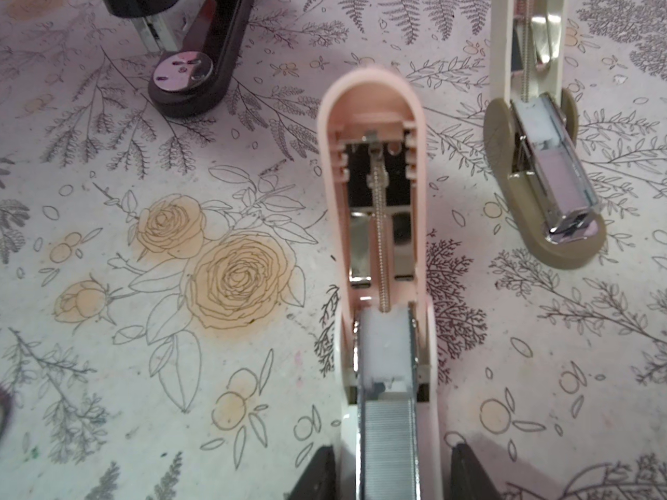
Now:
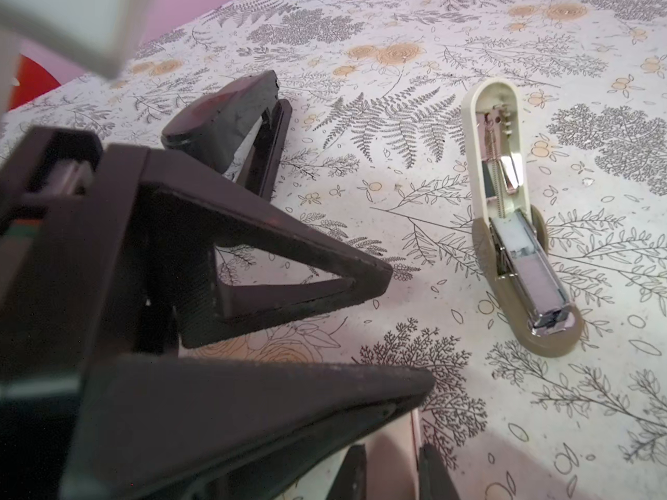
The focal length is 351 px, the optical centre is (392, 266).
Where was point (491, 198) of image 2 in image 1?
[516, 72]
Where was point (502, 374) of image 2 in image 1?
[507, 285]
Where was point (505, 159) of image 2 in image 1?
[539, 21]
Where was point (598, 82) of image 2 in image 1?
out of view
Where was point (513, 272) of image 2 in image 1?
[531, 169]
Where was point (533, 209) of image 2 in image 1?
[564, 92]
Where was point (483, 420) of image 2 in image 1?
[482, 332]
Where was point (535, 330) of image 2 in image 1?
[550, 236]
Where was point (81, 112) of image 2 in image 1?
out of view
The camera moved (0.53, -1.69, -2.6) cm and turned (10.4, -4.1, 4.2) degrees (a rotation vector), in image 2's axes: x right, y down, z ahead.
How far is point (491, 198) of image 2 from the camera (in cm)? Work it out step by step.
Same point in image 1: (516, 72)
Lens distortion: small, but non-square pixels can throw off triangulation
Depth ≈ 16.1 cm
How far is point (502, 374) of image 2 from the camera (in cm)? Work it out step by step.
Same point in image 1: (507, 285)
Lens distortion: small
Without the rotation = (507, 285) rotated by (-10.4, 4.1, -4.2) degrees = (542, 342)
Parallax in x = 542 - 502 = 40 px
Pixels from centre = 542 - 392 = 150 px
Depth = (focal length × move right - pixels from centre × move ahead) / parallax = (351 × 0.53 - 150 × (-2.6)) / 40 = (186.03 - (-390)) / 40 = 576.03 / 40 = 14.4 cm
